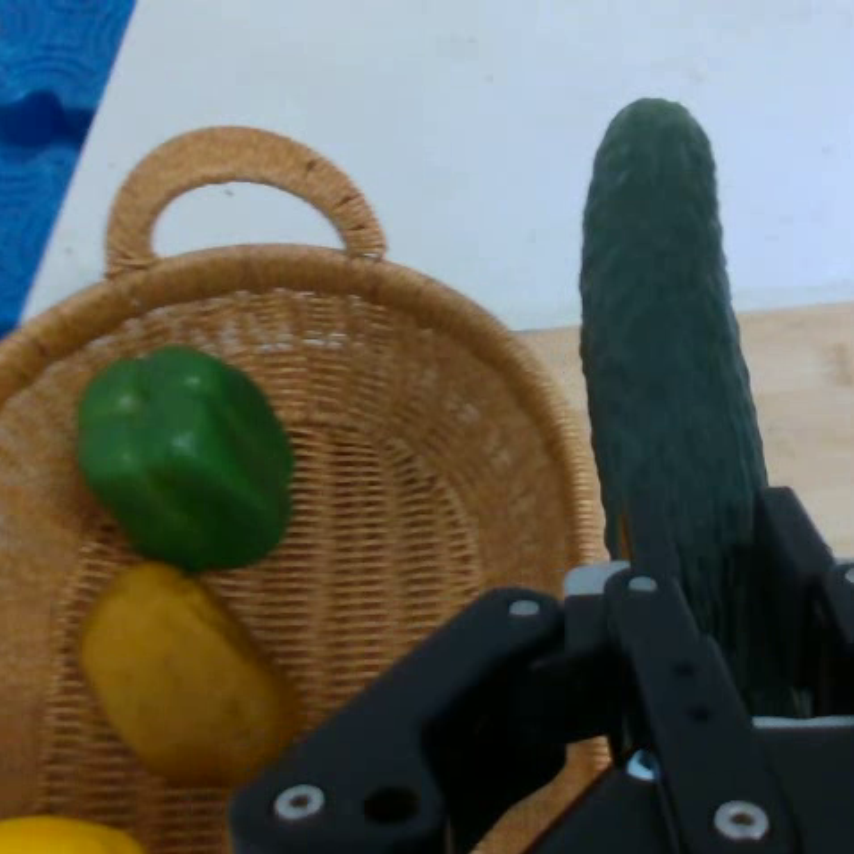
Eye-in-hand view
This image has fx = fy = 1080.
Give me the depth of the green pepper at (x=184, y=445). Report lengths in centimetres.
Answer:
38.9 centimetres
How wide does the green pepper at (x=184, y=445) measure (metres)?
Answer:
0.083 metres
